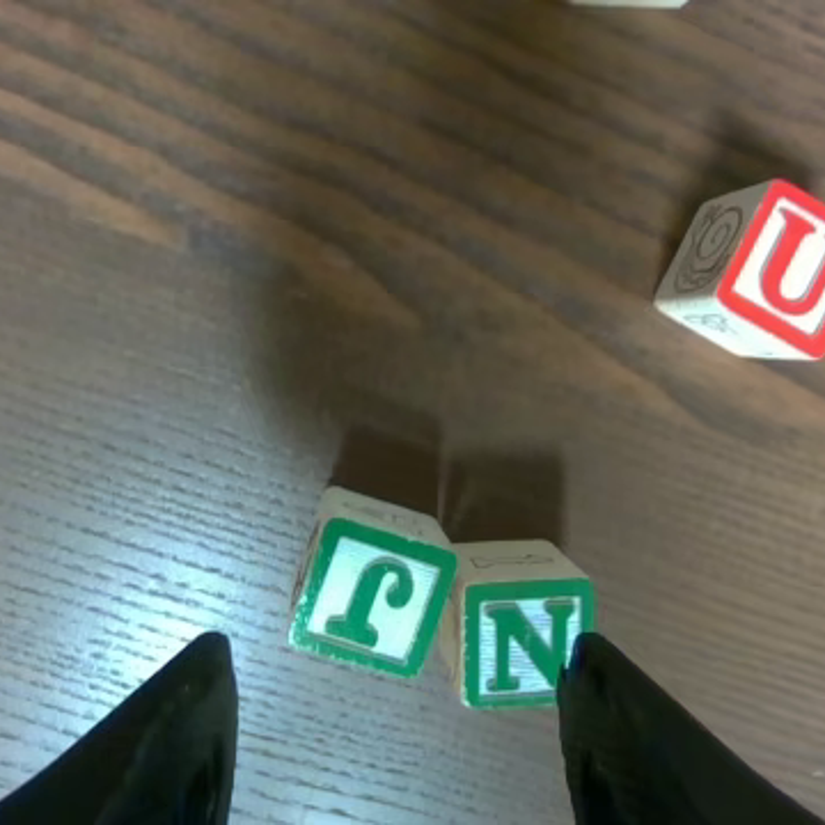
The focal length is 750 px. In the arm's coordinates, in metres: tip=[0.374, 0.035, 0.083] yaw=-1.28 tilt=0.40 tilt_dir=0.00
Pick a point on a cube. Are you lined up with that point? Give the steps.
Cube: at (374, 580)
Spot straight below the gripper: (350, 552)
Gap right in the picture: about 0.005 m
Gap up in the picture: about -0.006 m
Picture right, in the arm's axes = (cos(yaw), sin(yaw)) = (cos(-1.28), sin(-1.28)) = (0.287, -0.958)
Picture up, in the arm's axes = (-sin(yaw), cos(yaw)) = (0.958, 0.287)
Move = gap right * picture right + gap up * picture up = 0.005 * (0.287, -0.958) + (-0.006) * (0.958, 0.287) = (-0.004, -0.007) m
New position = tip + move = (0.374, 0.035) + (-0.004, -0.007) = (0.370, 0.028) m
Distance to move = sqrt((-0.004)^2 + (-0.007)^2) = 0.008 m
Lined up (within 0.02 m)? 0.008 < 0.02, so yes
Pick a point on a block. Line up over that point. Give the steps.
Block: at (766, 276)
Spot straight below the gripper: (350, 552)
Gap right in the picture: about 0.090 m
Gap up in the picture: about 0.060 m
Picture right, in the arm's axes = (cos(yaw), sin(yaw)) = (cos(-1.28), sin(-1.28)) = (0.287, -0.958)
Picture up, in the arm's axes = (-sin(yaw), cos(yaw)) = (0.958, 0.287)
Move = gap right * picture right + gap up * picture up = 0.090 * (0.287, -0.958) + 0.060 * (0.958, 0.287) = (0.083, -0.069) m
New position = tip + move = (0.374, 0.035) + (0.083, -0.069) = (0.457, -0.034) m
Distance to move = sqrt(0.083^2 + (-0.069)^2) = 0.108 m
Already lined up (within 0.02 m)? 0.108 >= 0.02, so no
